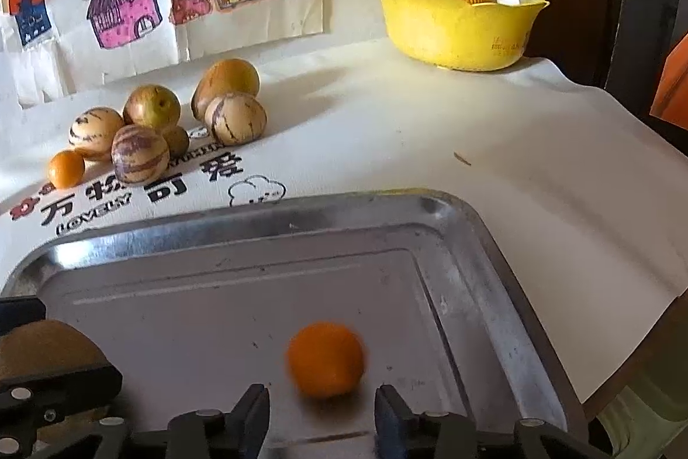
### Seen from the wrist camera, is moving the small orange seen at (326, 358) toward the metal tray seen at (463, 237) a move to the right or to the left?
right

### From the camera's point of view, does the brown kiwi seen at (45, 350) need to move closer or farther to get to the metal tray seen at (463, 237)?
farther

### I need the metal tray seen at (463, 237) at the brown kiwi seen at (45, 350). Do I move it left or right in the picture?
left

